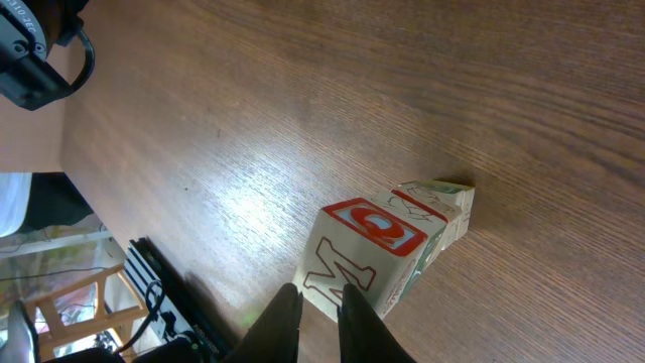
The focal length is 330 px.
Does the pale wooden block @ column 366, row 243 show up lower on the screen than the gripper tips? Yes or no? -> No.
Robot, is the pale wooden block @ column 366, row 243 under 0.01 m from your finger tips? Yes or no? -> No.
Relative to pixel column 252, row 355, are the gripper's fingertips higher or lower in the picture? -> Higher.
